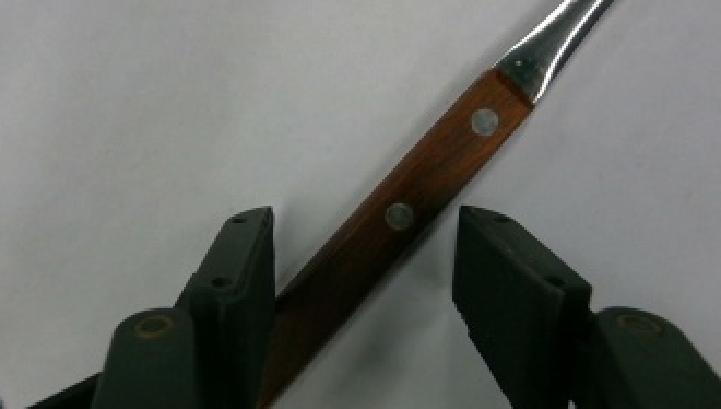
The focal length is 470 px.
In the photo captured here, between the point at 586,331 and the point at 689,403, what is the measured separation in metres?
0.016

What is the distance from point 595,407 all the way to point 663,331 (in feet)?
0.043

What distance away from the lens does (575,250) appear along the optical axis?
0.114 m

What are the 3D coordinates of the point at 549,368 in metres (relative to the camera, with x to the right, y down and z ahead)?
(0.026, 0.023, 0.068)

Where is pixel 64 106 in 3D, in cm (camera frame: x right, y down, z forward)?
(-7.1, -2.4, 10.8)

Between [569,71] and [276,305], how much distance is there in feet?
0.276

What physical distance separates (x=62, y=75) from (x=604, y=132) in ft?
0.417

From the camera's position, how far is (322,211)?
0.111 meters

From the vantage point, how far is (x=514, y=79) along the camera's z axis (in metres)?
0.107

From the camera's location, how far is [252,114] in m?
0.109

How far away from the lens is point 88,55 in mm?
107

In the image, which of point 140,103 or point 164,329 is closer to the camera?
point 164,329

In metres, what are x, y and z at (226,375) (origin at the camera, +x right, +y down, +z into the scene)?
(-0.020, 0.025, 0.067)

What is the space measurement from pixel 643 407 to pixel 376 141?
0.244 ft

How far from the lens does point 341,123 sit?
0.361 ft

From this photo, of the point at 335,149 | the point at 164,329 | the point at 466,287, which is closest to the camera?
the point at 164,329

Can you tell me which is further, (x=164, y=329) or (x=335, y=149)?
(x=335, y=149)

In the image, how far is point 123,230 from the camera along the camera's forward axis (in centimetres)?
11.0

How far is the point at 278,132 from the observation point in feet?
0.360

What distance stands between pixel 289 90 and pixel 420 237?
0.046 meters

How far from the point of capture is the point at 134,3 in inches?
4.20

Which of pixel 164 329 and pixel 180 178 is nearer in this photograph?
pixel 164 329

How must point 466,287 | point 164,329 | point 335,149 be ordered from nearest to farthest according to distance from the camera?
point 164,329 < point 466,287 < point 335,149
